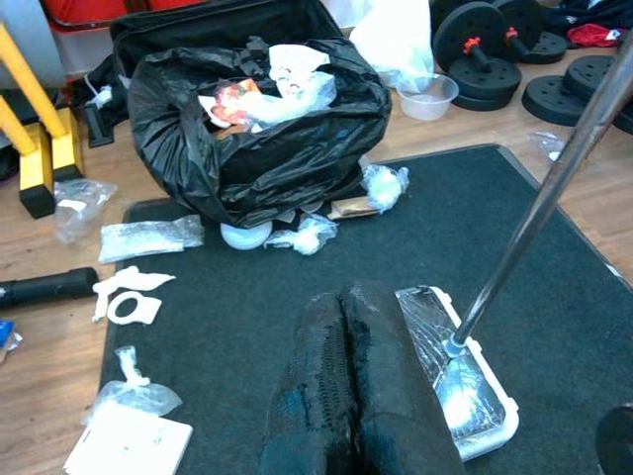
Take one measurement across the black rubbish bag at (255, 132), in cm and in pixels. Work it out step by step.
Real span ≈ 47.8 cm
Opposite edges: (135, 147), (388, 116)
Apparent span = √((388 − 135)² + (147 − 116)²) = 255 px
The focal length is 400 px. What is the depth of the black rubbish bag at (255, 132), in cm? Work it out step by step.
Distance from the camera = focal length × real span / apparent span = 400 × 47.8 / 255 = 75.0 cm
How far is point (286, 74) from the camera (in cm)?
83.5
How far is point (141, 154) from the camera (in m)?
0.68
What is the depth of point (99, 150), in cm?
105.6
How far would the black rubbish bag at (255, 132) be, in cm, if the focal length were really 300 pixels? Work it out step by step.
Distance from the camera = focal length × real span / apparent span = 300 × 47.8 / 255 = 56.2 cm
